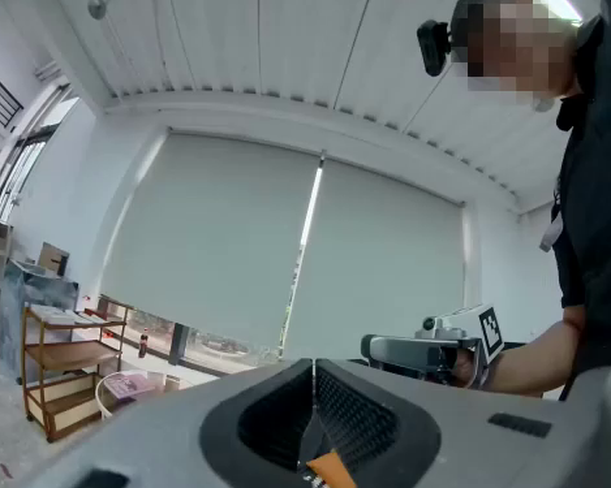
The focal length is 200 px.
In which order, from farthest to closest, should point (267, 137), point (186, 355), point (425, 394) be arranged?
point (267, 137), point (186, 355), point (425, 394)

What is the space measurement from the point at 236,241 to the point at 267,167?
2.550 ft

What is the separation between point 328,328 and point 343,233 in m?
0.810

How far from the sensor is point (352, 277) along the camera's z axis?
158.2 cm

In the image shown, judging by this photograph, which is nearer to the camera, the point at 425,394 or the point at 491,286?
the point at 425,394

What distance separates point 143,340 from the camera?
118.2 cm

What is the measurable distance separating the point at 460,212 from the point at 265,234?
2221 mm

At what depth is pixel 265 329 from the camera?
4.536 ft

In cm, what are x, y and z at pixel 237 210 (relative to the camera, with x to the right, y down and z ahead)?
(-58.1, -29.7, 165.1)

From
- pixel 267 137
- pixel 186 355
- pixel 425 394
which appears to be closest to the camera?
pixel 425 394

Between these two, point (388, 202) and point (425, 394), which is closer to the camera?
point (425, 394)

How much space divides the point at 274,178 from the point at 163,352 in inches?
71.50

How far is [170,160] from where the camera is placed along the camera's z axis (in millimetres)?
1749

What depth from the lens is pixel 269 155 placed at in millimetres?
1860

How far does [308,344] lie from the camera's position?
1.385 meters

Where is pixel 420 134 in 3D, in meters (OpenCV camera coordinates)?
(1.151, -1.145, 1.724)

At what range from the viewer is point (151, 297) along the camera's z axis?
134.9 cm

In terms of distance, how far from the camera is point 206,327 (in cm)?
133.8

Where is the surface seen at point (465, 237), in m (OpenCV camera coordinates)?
(1.795, -0.110, 1.843)

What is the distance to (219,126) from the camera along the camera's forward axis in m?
1.825

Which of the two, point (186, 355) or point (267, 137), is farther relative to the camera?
point (267, 137)

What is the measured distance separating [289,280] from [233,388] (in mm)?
1470

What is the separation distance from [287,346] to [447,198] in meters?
2.350
